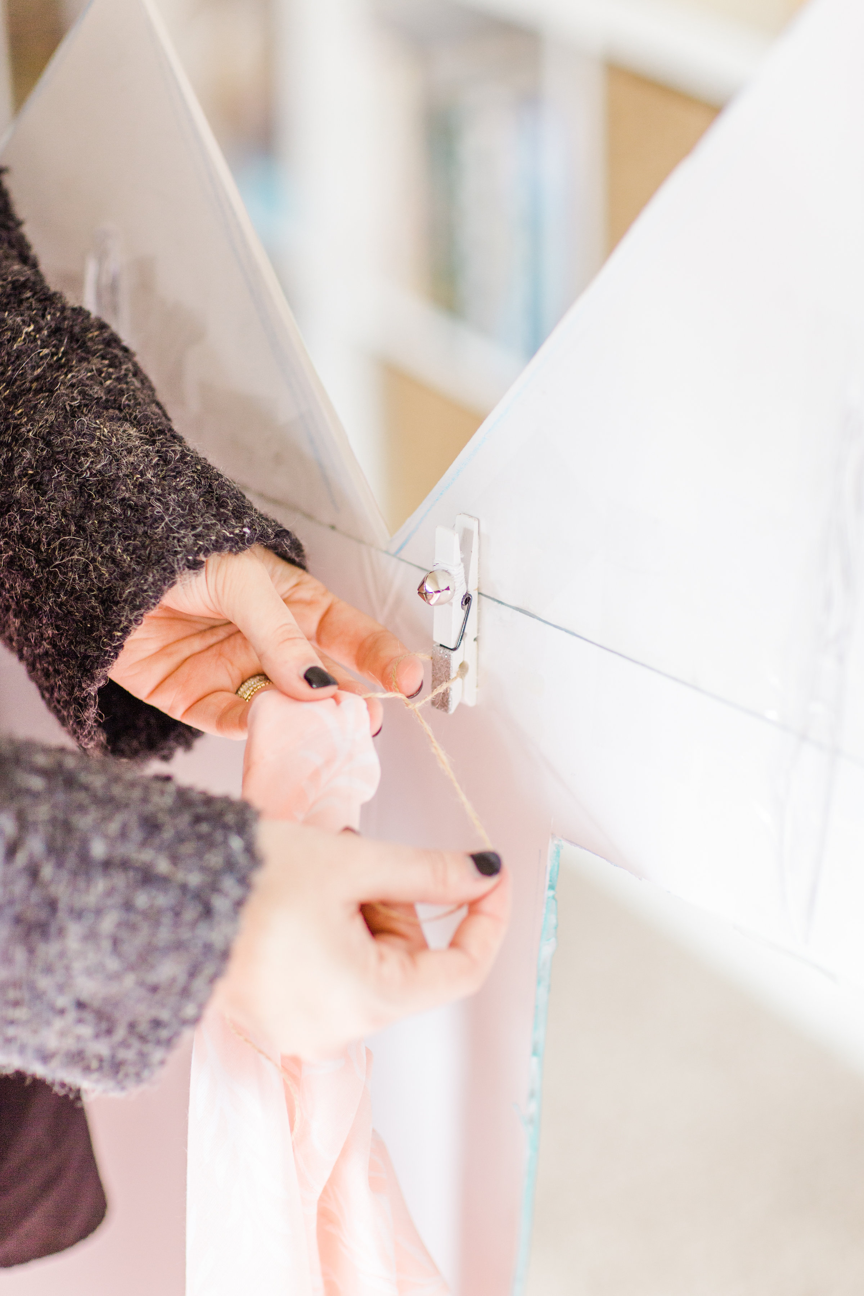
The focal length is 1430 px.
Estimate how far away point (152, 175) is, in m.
0.608
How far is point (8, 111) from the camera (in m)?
0.691
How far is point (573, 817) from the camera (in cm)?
51.0
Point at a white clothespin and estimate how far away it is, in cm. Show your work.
Location: (454, 612)
Endpoints: (451, 713), (461, 513)
Size in pixels = √((461 - 451)² + (713 - 513)²) = 200 px
True size ≈ 7.2 cm
Depth = focal length × true size / size in pixels = 1430 × 7.2 / 200 = 51.5 cm
